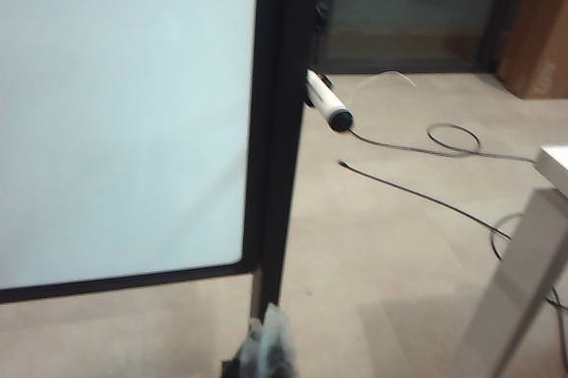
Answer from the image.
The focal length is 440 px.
How much left-right adjustment before the fingers are lined up with the pen seen at (327,98)? Round it. -> right 2 cm
How far forward until the jaws are level with the pen seen at (327,98)? Round it. -> 20 cm
